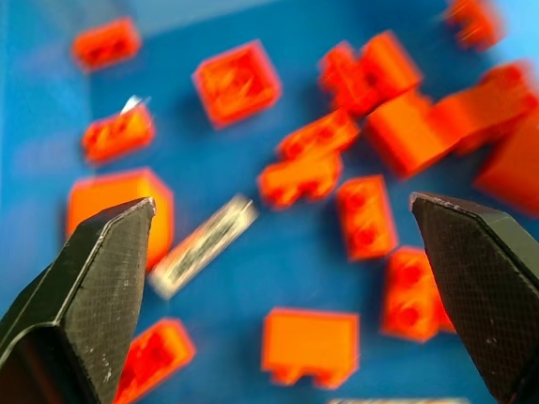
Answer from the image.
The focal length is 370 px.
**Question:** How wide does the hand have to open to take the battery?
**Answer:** 14 mm.

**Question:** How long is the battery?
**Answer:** 57 mm.

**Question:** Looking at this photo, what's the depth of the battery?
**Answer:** 159 mm.

